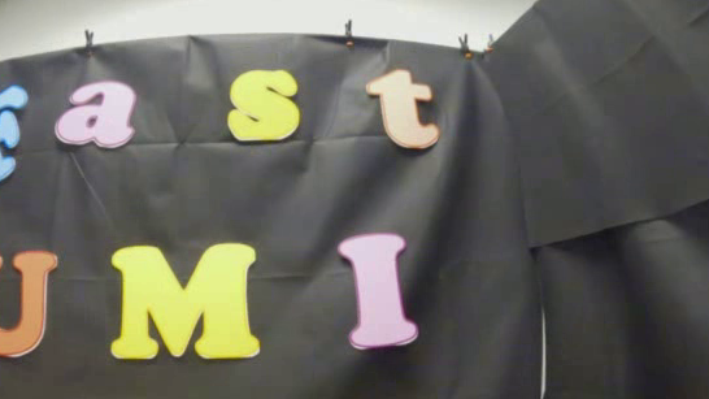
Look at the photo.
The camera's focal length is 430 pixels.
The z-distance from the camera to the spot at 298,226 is 1.063 m.
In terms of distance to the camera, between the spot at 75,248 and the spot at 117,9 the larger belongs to the spot at 117,9.
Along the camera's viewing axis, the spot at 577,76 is 0.985 m out.
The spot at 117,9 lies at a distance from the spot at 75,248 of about 2.154 m.
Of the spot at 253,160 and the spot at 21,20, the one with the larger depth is the spot at 21,20.
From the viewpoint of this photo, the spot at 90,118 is 1.064 m away.
